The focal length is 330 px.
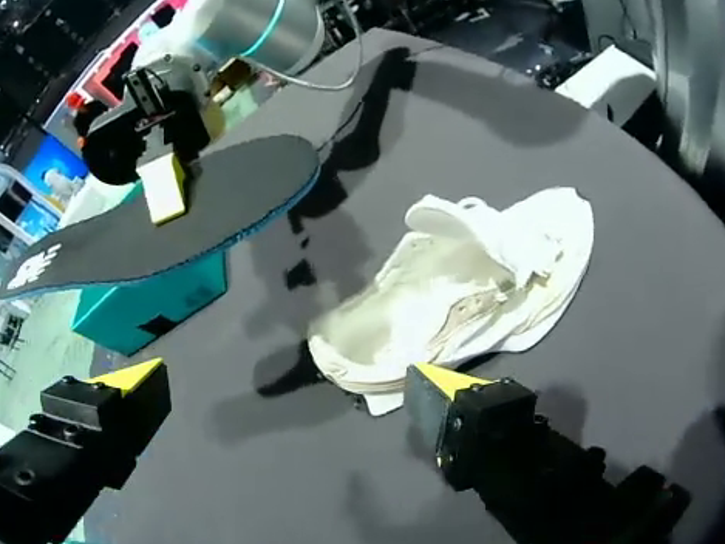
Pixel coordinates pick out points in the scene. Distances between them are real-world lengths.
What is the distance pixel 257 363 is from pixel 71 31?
6960mm

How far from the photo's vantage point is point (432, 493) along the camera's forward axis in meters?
0.239

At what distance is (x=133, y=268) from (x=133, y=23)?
665.7cm

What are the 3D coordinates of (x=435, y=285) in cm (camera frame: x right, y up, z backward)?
(6.6, -1.2, -29.2)

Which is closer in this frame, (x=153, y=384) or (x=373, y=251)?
(x=153, y=384)

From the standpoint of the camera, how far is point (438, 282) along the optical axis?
292 mm

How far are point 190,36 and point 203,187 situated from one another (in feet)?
0.782

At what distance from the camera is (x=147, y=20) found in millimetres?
3532

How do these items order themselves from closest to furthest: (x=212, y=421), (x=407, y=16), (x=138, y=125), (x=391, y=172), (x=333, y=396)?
1. (x=138, y=125)
2. (x=333, y=396)
3. (x=212, y=421)
4. (x=391, y=172)
5. (x=407, y=16)

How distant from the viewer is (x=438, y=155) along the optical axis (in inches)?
17.10

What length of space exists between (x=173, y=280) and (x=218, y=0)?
392 mm

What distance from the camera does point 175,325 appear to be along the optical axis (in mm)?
501

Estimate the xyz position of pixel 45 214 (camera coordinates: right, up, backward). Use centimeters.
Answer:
(-586.1, 100.2, -389.8)

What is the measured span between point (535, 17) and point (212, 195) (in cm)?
275.5

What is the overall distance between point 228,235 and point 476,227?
0.418ft

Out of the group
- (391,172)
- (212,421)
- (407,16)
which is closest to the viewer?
(212,421)

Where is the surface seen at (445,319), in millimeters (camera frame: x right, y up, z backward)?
(56, -31, -211)

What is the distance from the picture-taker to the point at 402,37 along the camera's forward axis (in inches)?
26.88

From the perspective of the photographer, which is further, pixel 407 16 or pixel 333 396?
pixel 407 16

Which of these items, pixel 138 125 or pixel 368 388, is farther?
pixel 368 388

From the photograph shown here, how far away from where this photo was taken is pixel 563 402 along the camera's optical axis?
0.757 ft

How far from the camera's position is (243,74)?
3415mm

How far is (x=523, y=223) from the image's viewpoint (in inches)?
9.47
